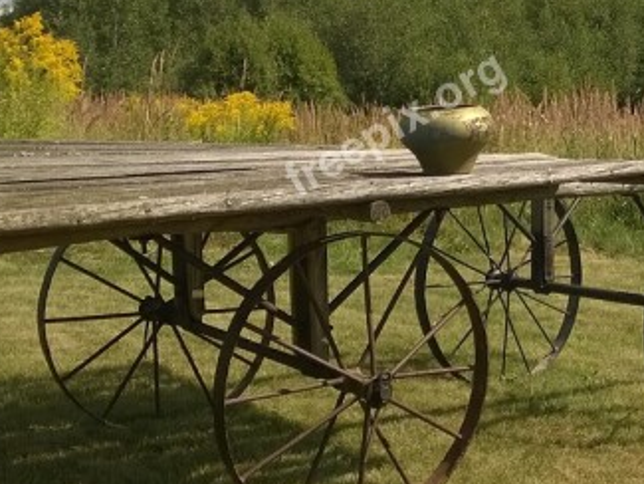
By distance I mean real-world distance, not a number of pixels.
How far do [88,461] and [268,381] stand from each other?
145cm

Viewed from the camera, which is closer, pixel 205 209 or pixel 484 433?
pixel 205 209

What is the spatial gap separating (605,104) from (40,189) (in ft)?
30.9

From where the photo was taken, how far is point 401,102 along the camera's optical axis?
28.7m

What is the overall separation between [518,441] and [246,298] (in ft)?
5.18

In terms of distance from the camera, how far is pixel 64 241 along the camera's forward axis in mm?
3267

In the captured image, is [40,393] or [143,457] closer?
[143,457]

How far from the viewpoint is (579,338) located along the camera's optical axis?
671 centimetres

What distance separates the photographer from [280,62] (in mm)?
24086

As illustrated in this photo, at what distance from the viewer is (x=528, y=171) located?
14.1ft

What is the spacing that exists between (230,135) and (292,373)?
21.7 feet

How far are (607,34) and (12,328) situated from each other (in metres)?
25.5

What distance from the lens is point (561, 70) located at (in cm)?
2721

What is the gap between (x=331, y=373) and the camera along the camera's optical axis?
13.4ft

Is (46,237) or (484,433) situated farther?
(484,433)

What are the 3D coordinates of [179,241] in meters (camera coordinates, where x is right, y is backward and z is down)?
(-0.55, -4.63, -0.01)

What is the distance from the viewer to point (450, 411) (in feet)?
17.5

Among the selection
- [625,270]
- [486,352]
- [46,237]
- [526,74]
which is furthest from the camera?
[526,74]

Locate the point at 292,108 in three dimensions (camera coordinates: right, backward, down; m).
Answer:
(-0.38, -15.44, -1.77)

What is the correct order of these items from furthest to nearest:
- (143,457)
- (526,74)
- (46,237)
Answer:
(526,74)
(143,457)
(46,237)

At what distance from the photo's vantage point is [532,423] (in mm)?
5092

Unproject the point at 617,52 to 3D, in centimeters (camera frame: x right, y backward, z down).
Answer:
(762, -2940, -489)

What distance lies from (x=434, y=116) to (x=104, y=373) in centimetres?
272
